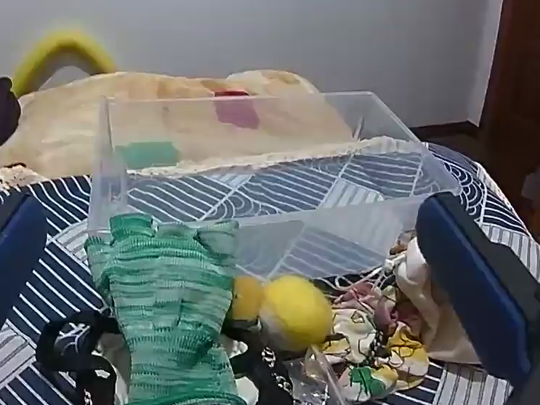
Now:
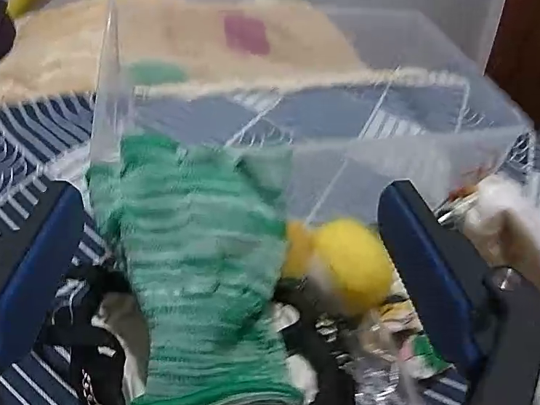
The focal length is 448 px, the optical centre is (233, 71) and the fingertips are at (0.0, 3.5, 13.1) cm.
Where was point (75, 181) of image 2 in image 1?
[76, 249]
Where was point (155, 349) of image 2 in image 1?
[134, 366]
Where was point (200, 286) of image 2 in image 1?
[166, 322]
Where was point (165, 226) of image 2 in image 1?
[142, 280]
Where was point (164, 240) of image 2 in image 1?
[141, 290]
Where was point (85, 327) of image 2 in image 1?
[86, 357]
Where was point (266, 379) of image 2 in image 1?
[217, 391]
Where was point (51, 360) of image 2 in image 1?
[60, 385]
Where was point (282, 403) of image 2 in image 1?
out of view
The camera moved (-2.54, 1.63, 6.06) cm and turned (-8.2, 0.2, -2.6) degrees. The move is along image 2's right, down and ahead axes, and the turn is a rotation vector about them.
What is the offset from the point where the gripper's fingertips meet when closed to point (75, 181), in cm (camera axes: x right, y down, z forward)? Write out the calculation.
Match in image 1: (76, 249)
Lens distortion: too large to triangulate
Estimated depth: about 25.9 cm
Right of the camera: about -9.7 cm
Down from the camera: about 6.8 cm
Offset = (right, down, depth) - fingertips = (-9.7, 6.8, 25.9) - (0.0, 3.5, 13.1) = (-9.7, 3.3, 12.8) cm
Between the fingers? no
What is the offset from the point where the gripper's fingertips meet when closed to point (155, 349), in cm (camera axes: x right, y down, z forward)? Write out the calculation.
Match in image 1: (134, 366)
Lens distortion: too large to triangulate
Estimated depth: about 12.2 cm
Right of the camera: about -2.5 cm
Down from the camera: about 8.9 cm
Offset = (right, down, depth) - fingertips = (-2.5, 8.9, 12.2) - (0.0, 3.5, 13.1) = (-2.5, 5.4, -0.9) cm
Between the fingers? no
